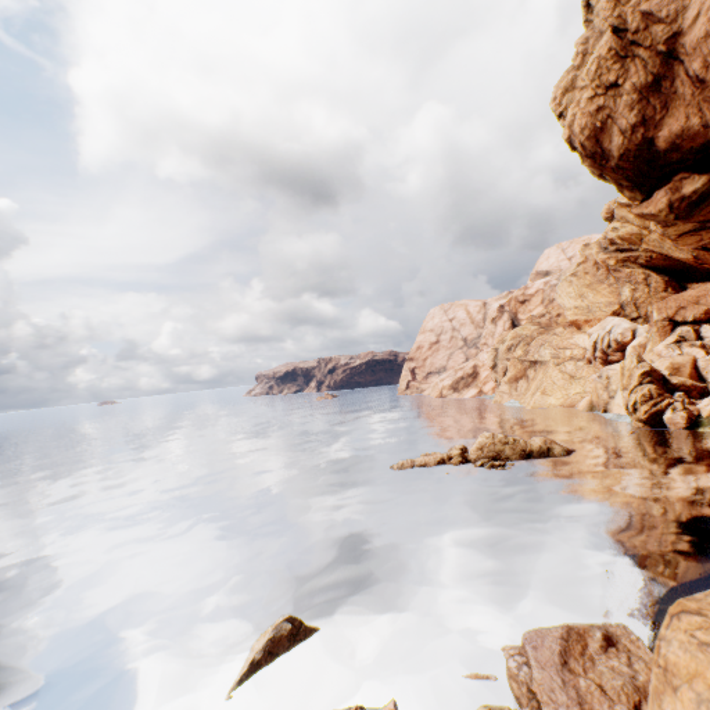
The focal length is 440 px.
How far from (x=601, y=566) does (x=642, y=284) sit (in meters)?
59.5

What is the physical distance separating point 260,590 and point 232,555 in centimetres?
541

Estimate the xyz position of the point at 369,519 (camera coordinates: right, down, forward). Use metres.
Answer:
(1.06, 11.25, 30.30)

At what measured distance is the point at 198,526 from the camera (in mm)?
33118

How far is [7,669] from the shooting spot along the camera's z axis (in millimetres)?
18194

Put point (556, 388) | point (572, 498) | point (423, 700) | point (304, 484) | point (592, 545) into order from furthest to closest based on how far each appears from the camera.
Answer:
point (556, 388)
point (304, 484)
point (572, 498)
point (592, 545)
point (423, 700)

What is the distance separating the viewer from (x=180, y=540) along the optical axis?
100ft

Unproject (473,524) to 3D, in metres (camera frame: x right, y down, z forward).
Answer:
(7.39, 10.54, 27.22)

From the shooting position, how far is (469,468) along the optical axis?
40753 millimetres

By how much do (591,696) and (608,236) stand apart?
71.9m

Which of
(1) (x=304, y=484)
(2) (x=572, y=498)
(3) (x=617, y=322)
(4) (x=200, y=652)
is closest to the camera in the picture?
(4) (x=200, y=652)

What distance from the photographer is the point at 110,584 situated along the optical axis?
82.0 feet

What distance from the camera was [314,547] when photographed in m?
26.8

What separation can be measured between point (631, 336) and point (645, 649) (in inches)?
2501

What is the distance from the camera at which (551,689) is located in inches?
447

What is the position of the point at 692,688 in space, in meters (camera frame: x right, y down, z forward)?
(2.98, 2.94, 3.81)

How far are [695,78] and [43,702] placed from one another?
39.5 metres

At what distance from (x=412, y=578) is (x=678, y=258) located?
59.6m

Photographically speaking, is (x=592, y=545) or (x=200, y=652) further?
(x=592, y=545)

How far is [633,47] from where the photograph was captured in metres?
25.0

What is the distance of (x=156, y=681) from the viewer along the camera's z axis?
53.5 feet

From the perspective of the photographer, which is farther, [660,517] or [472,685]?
[660,517]

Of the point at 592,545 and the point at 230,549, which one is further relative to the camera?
the point at 230,549
